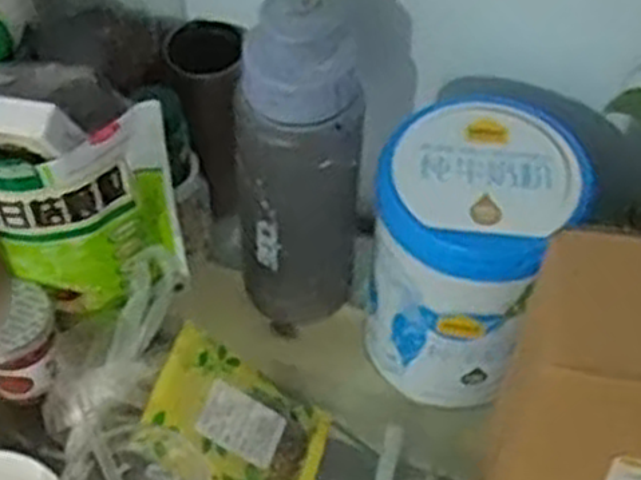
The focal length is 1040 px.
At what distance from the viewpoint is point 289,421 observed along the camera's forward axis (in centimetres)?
71.9

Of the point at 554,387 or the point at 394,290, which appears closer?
the point at 554,387

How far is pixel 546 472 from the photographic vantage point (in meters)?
0.535

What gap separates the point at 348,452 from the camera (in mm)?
1076

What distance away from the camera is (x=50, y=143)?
608 millimetres

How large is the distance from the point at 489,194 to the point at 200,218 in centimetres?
26.3

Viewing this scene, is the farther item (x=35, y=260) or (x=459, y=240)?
(x=35, y=260)

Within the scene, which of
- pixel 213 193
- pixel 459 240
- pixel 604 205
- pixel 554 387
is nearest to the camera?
pixel 554 387

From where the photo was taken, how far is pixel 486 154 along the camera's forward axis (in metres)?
0.648

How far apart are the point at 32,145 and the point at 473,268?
0.272 metres

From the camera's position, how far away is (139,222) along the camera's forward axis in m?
0.706

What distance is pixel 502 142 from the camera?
656 mm

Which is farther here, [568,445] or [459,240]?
[459,240]

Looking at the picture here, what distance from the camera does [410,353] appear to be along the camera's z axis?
71.3cm

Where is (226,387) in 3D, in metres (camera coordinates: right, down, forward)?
(-0.063, 0.100, 0.699)

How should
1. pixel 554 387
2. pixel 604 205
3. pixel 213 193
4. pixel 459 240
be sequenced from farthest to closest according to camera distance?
1. pixel 213 193
2. pixel 604 205
3. pixel 459 240
4. pixel 554 387

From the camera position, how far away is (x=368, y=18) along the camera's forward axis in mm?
696

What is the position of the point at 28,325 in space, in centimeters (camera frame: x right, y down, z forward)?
(-19.7, 5.8, 69.5)

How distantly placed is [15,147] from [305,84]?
0.585 feet

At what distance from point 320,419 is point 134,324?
15.8cm

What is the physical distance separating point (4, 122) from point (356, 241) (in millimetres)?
290

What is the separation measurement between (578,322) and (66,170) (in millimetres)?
316

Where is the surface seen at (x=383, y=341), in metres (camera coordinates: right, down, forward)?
(0.044, 0.071, 0.728)
